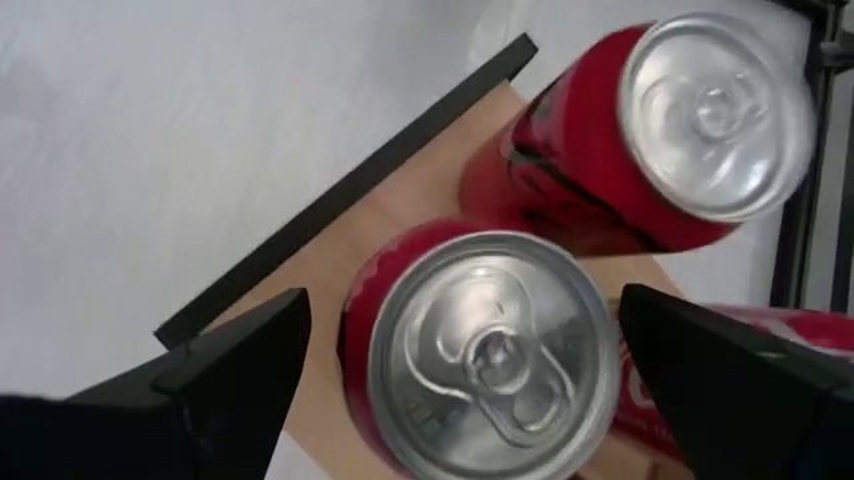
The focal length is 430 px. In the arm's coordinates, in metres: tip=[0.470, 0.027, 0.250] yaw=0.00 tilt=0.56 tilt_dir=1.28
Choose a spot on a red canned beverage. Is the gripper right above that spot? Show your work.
Red canned beverage: pixel (478, 340)
Spot straight below the gripper: (467, 313)
Offset right in the picture ~ -0.004 m
Offset up in the picture ~ -0.006 m
Picture right, in the arm's axes = (cos(yaw), sin(yaw)) = (cos(0.00), sin(0.00)) = (1.000, 0.000)
Picture up, in the arm's axes = (-sin(yaw), cos(yaw)) = (0.000, 1.000)
Move = offset right * picture right + offset up * picture up = -0.004 * (1.000, 0.000) + (-0.006) * (0.000, 1.000) = (-0.004, -0.006) m
Goal = tip + move = (0.470, 0.027) + (-0.004, -0.006) = (0.466, 0.021) m
Distance to move = sqrt((-0.004)**2 + (-0.006)**2) = 0.007 m
Lined up (within 0.02 m)? 0.007 < 0.02, so yes
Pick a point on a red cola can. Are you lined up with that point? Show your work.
Red cola can: pixel (654, 152)
Spot straight below the gripper: (467, 313)
Offset right in the picture ~ 0.043 m
Offset up in the picture ~ 0.039 m
Picture right, in the arm's axes = (cos(yaw), sin(yaw)) = (cos(0.00), sin(0.00)) = (1.000, 0.000)
Picture up, in the arm's axes = (-sin(yaw), cos(yaw)) = (0.000, 1.000)
Move = offset right * picture right + offset up * picture up = 0.043 * (1.000, 0.000) + 0.039 * (0.000, 1.000) = (0.043, 0.039) m
Goal = tip + move = (0.470, 0.027) + (0.043, 0.039) = (0.513, 0.066) m
Distance to move = sqrt(0.043**2 + 0.039**2) = 0.058 m
Lined up (within 0.02 m)? 0.058 >= 0.02, so no
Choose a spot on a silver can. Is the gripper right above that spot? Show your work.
Silver can: pixel (715, 104)
Spot straight below the gripper: (467, 313)
Offset right in the picture ~ 0.063 m
Offset up in the picture ~ 0.054 m
Picture right, in the arm's axes = (cos(yaw), sin(yaw)) = (cos(0.00), sin(0.00)) = (1.000, 0.000)
Picture up, in the arm's axes = (-sin(yaw), cos(yaw)) = (0.000, 1.000)
Move = offset right * picture right + offset up * picture up = 0.063 * (1.000, 0.000) + 0.054 * (0.000, 1.000) = (0.063, 0.054) m
Goal = tip + move = (0.470, 0.027) + (0.063, 0.054) = (0.533, 0.081) m
Distance to move = sqrt(0.063**2 + 0.054**2) = 0.083 m
Lined up (within 0.02 m)? 0.083 >= 0.02, so no
